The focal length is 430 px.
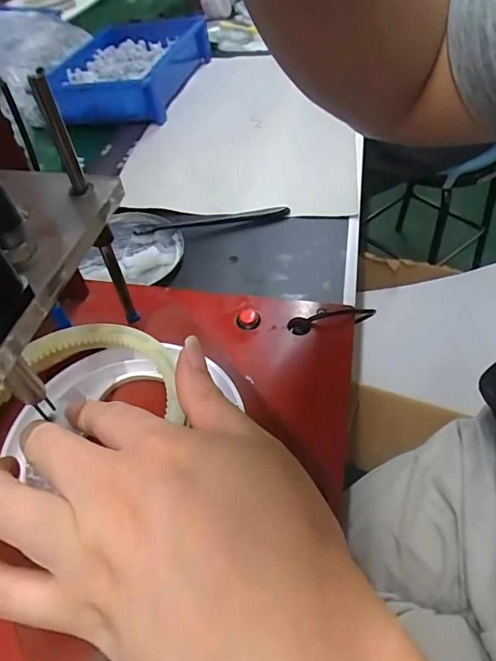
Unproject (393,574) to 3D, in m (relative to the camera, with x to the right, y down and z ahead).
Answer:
(0.133, 0.224, 0.398)

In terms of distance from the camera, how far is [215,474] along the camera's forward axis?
15.9cm

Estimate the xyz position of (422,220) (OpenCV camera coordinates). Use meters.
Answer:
(0.657, -0.416, 1.634)

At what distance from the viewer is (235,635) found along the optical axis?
0.426ft

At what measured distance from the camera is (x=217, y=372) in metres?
0.267

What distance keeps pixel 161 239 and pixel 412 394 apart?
2.507 ft

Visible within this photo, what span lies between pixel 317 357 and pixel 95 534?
19.9cm

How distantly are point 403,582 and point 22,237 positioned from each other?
0.415 meters

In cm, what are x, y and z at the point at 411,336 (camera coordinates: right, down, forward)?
(38.0, 1.5, 100.8)

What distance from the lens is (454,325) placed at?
99.0 cm

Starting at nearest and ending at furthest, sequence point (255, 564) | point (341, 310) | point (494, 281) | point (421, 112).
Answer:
point (255, 564), point (421, 112), point (341, 310), point (494, 281)

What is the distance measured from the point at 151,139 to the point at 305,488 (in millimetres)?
652

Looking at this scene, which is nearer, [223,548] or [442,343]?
[223,548]

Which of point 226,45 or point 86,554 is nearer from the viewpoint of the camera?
point 86,554

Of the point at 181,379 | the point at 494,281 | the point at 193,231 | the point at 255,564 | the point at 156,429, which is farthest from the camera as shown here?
the point at 494,281

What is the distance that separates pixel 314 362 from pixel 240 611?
0.643 ft

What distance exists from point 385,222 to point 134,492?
5.060 ft

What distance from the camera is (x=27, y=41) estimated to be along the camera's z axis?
71.7 centimetres

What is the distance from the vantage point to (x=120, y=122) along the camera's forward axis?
0.673m

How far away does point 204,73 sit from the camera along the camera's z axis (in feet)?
2.612

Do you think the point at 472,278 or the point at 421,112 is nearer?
the point at 421,112

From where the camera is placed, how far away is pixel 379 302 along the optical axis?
104.4cm

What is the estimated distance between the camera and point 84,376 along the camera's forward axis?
0.271 m
